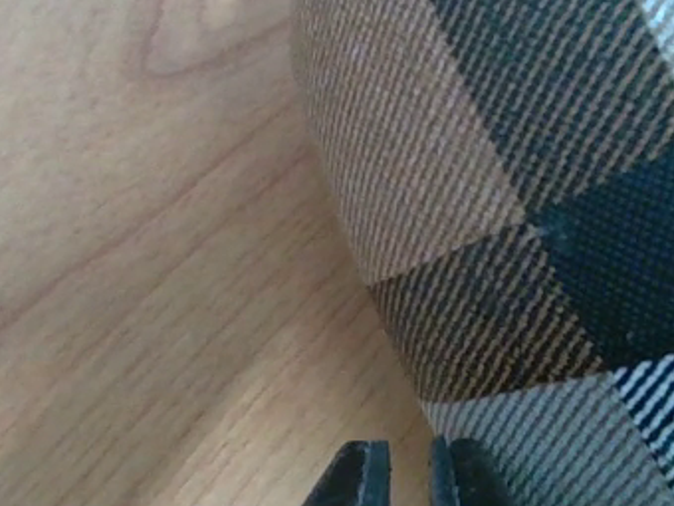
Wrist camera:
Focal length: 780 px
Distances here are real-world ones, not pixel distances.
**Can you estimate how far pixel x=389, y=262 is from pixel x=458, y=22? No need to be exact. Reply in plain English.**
The real-world distance between pixel x=458, y=22 and pixel x=389, y=262 is approximately 30 mm.

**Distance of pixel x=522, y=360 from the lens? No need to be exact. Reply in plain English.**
From the viewpoint of this photo, pixel x=522, y=360 is 82 mm away.

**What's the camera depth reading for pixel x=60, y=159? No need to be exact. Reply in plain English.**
In camera coordinates, pixel x=60, y=159 has a depth of 121 mm.

